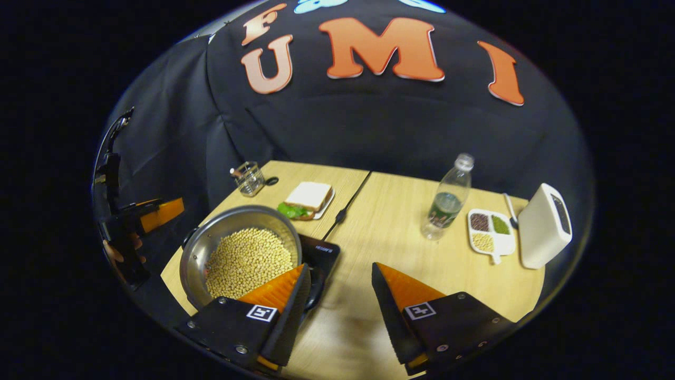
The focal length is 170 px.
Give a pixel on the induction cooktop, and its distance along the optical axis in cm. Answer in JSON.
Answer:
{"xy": [322, 253], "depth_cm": 33.8}

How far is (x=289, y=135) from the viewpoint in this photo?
0.762 m

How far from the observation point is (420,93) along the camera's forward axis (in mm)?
421

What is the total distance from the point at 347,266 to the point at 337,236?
10.0 centimetres

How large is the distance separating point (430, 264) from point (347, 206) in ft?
0.952

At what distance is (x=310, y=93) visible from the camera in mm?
557

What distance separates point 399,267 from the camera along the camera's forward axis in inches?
13.03

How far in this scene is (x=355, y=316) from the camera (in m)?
0.251

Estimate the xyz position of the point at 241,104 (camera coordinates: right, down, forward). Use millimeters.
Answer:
(-524, -547, 680)

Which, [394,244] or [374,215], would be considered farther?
[374,215]

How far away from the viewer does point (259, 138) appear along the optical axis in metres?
0.849

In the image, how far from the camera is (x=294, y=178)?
66.4 centimetres

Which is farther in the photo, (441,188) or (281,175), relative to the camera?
(281,175)

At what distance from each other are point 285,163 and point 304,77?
0.464m

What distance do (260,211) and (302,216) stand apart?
0.512ft

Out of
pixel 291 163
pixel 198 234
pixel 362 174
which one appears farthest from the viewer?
pixel 291 163

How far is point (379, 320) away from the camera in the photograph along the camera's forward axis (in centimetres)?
23.9

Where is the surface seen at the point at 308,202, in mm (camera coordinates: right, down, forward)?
(-87, 28, 473)
